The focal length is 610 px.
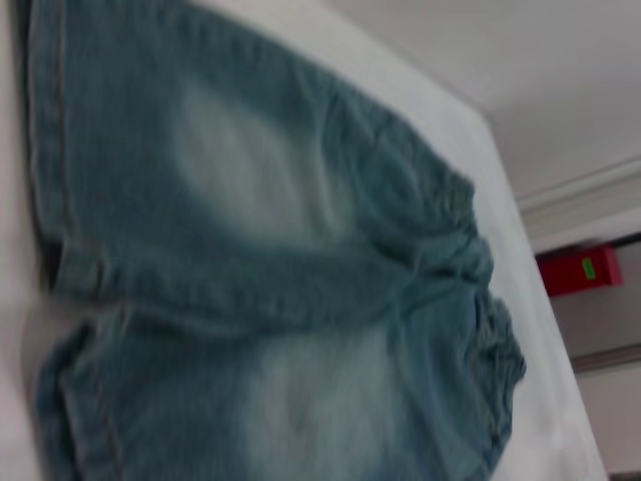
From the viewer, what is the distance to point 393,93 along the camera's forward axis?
0.626 m

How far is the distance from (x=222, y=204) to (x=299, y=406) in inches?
4.73

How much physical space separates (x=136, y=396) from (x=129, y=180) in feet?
0.339

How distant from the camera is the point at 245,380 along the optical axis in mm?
308

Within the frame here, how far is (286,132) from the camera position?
1.414ft

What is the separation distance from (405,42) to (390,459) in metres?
0.424

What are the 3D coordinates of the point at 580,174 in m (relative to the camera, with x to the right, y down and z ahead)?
(0.467, -0.120, 1.079)

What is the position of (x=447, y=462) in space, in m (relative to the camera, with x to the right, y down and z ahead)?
(0.097, 0.159, 0.446)

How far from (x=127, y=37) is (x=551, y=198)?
36.11 inches

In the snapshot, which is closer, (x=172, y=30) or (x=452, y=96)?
(x=172, y=30)

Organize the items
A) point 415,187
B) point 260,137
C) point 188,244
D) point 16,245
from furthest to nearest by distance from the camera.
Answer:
point 415,187, point 260,137, point 188,244, point 16,245

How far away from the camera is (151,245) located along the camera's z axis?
28.9 cm

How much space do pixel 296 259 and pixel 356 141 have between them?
17.7 cm

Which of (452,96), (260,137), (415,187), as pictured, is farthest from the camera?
(452,96)

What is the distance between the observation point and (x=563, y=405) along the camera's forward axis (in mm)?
749

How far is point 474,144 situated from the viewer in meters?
0.817

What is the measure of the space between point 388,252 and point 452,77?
1.149ft

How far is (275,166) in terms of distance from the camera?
1.333 feet

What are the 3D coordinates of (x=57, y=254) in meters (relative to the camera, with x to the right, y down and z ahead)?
(-0.103, 0.004, 0.247)

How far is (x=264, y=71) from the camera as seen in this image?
433mm

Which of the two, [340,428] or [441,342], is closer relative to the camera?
[340,428]

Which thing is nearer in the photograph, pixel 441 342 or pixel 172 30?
pixel 172 30

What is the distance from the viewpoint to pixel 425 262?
46.0cm
